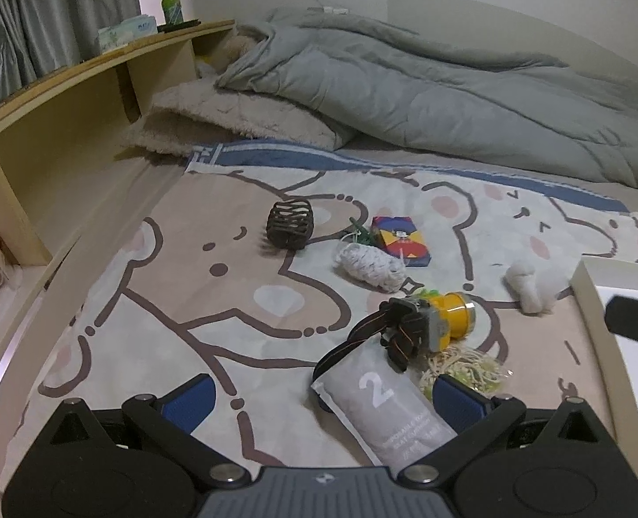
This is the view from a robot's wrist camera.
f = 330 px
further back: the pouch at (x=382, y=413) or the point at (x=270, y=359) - the point at (x=270, y=359)
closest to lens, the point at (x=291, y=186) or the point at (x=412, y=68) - the point at (x=291, y=186)
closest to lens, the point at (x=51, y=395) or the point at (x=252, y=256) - the point at (x=51, y=395)
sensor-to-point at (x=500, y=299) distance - 0.364 meters
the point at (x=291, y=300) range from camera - 0.387 meters
